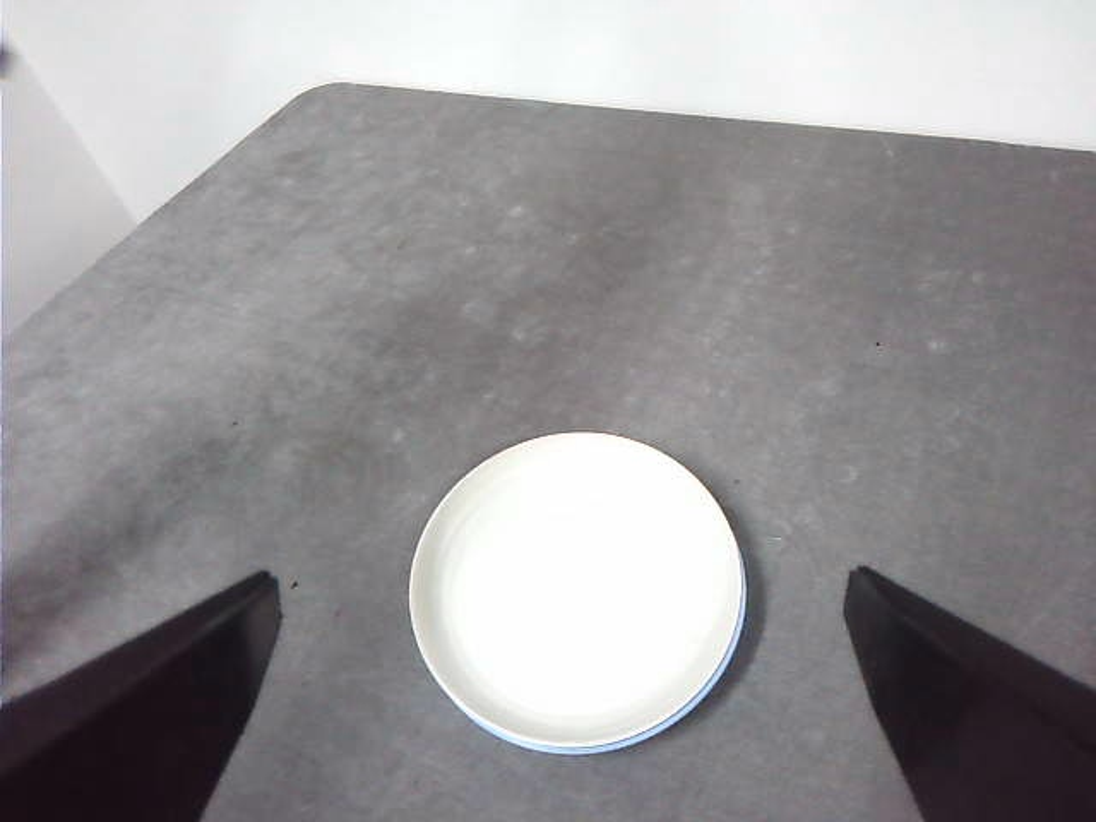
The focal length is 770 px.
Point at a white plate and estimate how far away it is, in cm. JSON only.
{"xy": [728, 648], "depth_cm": 43.5}
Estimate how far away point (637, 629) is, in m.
0.467
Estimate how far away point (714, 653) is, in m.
0.436
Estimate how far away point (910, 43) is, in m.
0.691
